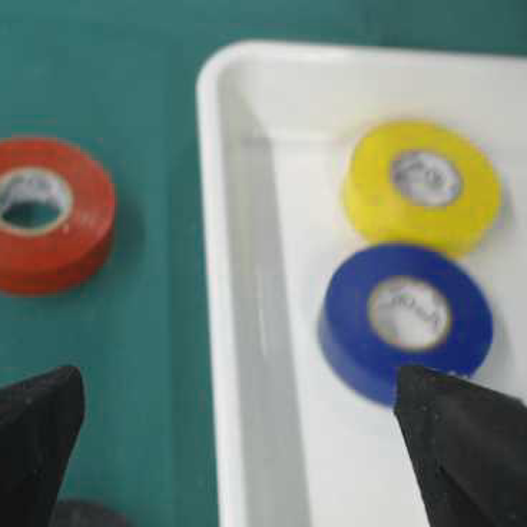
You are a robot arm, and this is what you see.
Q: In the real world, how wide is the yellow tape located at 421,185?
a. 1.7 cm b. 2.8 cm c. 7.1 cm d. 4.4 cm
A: c.
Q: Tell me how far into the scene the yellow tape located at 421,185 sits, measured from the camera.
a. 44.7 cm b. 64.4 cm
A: a.
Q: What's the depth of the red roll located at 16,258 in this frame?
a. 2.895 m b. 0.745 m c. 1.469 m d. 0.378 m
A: d.
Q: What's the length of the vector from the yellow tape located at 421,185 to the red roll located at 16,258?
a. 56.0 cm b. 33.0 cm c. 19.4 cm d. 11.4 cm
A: c.
